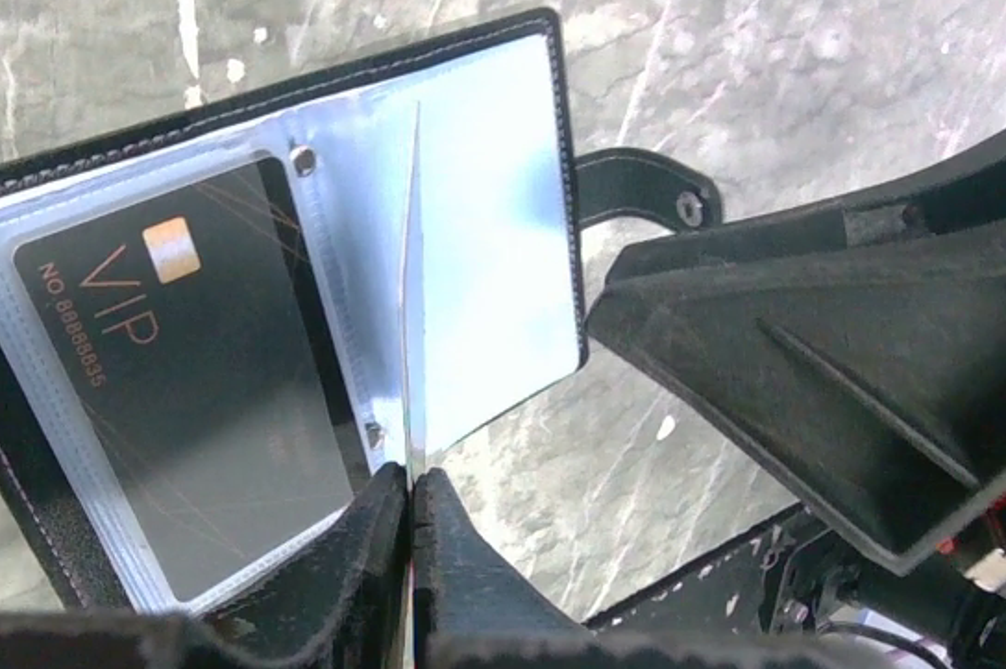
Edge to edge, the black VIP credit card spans five centimetres.
